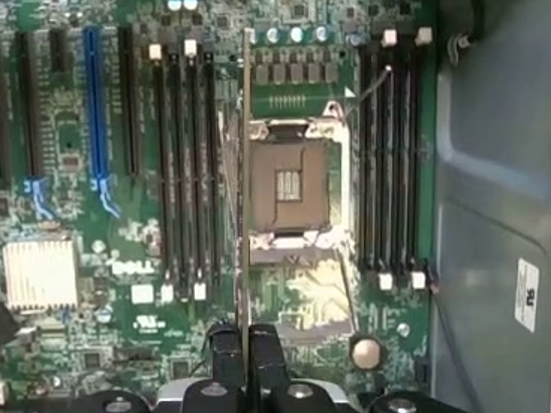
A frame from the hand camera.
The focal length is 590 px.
Looking through the camera, the motherboard at (77, 306) is about 37 cm away.
Seen from the camera, the spot at pixel (291, 298) lies at a depth of 39 cm.
The real-world distance between the motherboard at (77, 306) and the spot at pixel (291, 298) is approximately 14 cm.
In the comparison between the spot at pixel (524, 392) and the spot at pixel (282, 195), the closer to the camera is the spot at pixel (524, 392).
The spot at pixel (397, 406) and the processor socket at (292, 192) are 27 cm apart.
The depth of the processor socket at (292, 192) is 37 cm.
